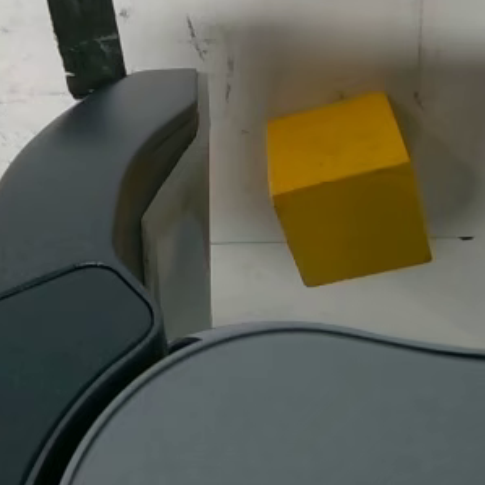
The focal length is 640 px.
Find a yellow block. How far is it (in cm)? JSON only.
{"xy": [343, 187], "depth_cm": 17.1}
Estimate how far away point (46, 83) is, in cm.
20.5
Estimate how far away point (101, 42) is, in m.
0.20
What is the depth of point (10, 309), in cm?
7.3
